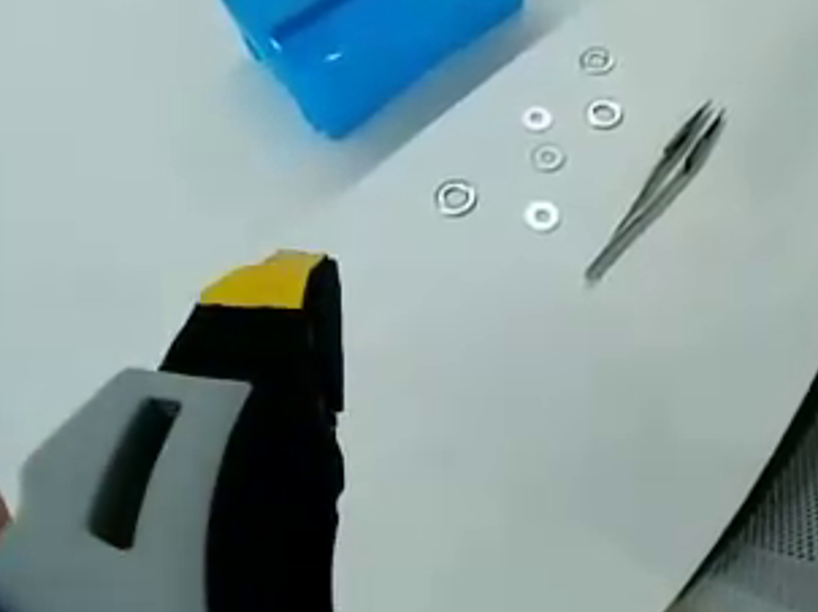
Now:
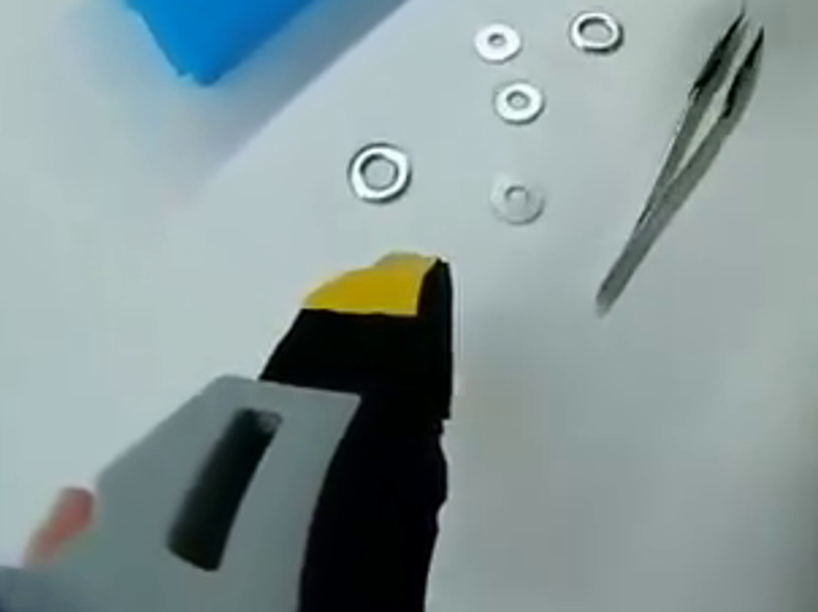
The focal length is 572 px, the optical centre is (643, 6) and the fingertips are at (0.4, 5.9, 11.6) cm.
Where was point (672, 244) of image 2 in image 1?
[642, 250]
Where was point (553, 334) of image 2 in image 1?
[558, 299]
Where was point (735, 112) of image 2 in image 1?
[694, 168]
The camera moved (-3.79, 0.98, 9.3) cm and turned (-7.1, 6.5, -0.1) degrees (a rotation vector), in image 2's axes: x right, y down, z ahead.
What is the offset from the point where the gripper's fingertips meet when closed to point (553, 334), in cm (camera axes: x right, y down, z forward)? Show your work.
Same point in image 1: (558, 299)
Lens distortion: large, but it has little effect on this depth
Corrected for the turn = (558, 299) rotated by (7.1, -6.5, 0.1) degrees = (496, 220)
Shift in y = 220 - 334 = -114 px
Pixels from centre = 220 - 6 = 214 px
Depth = (focal length × move down - pixels from centre × move ahead) / shift = (572 × 0.98 - 214 × 9.3) / (-114) = (560.56 - 1990.2) / (-114) = -1429.64 / (-114) = 12.5 cm
Right of the camera ≈ -2.2 cm
Down from the camera ≈ 8.2 cm
From the fingertips = (right, down, depth) - fingertips = (-2.2, 8.2, 12.5) - (0.4, 5.9, 11.6) = (-2.6, 2.3, 0.9) cm
If I closed now, would that point be between the fingertips? no
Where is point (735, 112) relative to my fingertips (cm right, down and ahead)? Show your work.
Same point in image 1: (694, 168)
Lens distortion: small
Corrected for the turn = (694, 168) rotated by (7.1, -6.5, 0.1) degrees = (628, 93)
Shift in x = 628 - 735 = -107 px
Pixels from centre = 628 - 643 = -15 px
Depth = (focal length × move right - pixels from centre × move ahead) / shift = (572 × (-3.79) - (-15) × 9.3) / (-107) = (-2167.88 - (-139.5)) / (-107) = -2028.38 / (-107) = 19.0 cm
Right of the camera = (x - centre x) × depth / focal length = (735 - 643) × 19.0 / 572 = 3.1 cm
Down from the camera = (y - centre y) × depth / focal length = (112 - 6) × 19.0 / 572 = 3.5 cm
From the fingertips = (right, down, depth) - fingertips = (3.1, 3.5, 19.0) - (0.4, 5.9, 11.6) = (2.7, -2.4, 7.4) cm
If I closed now, would that point be between the fingertips? no
